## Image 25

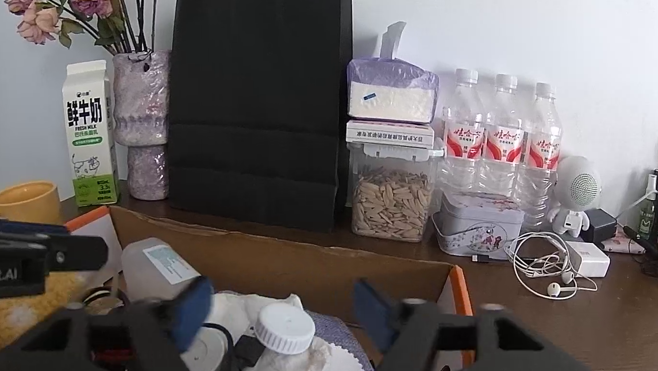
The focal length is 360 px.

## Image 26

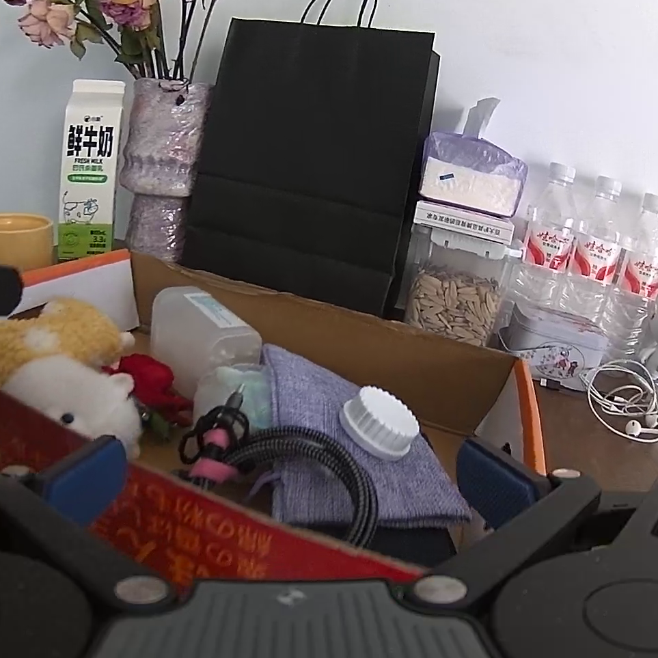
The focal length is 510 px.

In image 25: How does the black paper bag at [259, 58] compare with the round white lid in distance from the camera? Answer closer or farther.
Farther.
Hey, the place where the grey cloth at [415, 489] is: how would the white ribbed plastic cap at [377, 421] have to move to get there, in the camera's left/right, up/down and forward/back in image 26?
Right 1.6 cm, down 3.0 cm and back 1.6 cm.
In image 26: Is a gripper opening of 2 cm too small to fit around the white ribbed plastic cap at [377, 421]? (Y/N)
Y.
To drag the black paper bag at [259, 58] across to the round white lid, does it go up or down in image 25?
Down.
